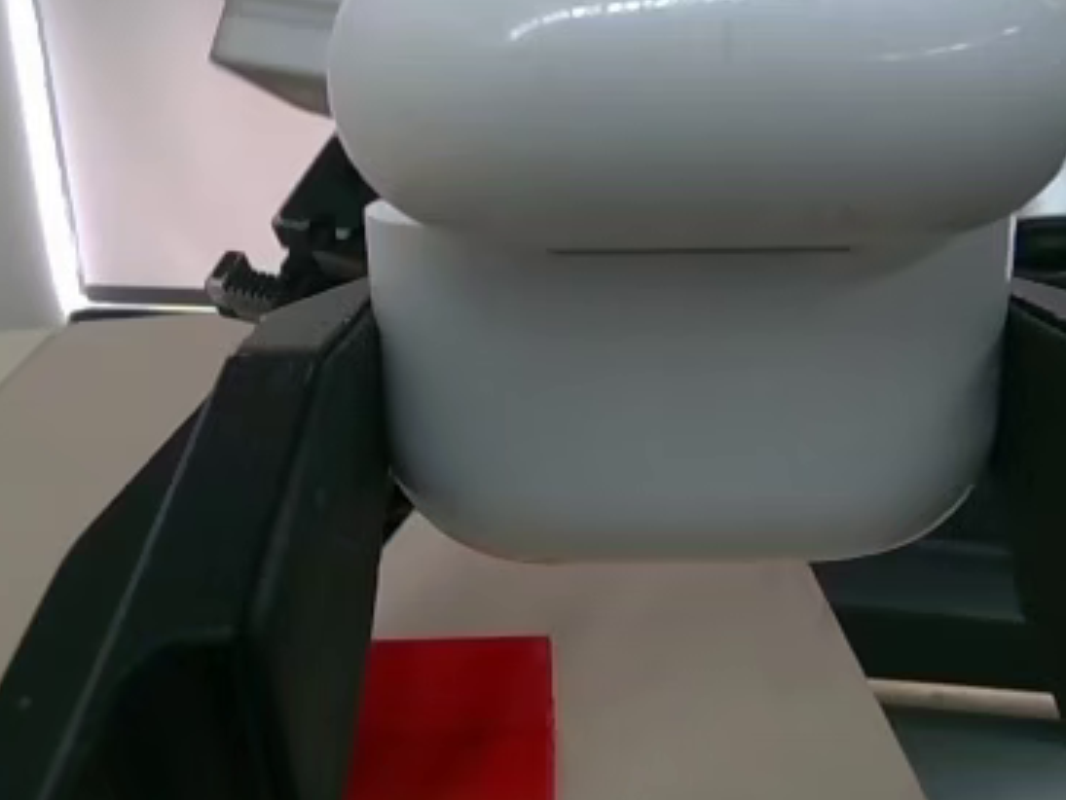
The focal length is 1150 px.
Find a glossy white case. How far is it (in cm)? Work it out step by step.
Position in the image: (702, 237)
Opposite edges: (366, 245), (1011, 245)
Size in the image = 1011 - 366 = 645 px
Actual size: about 4.8 cm
Depth = focal length * actual size / size in the image = 1150 * 4.8 / 645 = 8.6 cm
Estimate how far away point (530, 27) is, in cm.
7.1
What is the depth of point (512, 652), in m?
0.335
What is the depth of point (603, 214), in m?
0.076
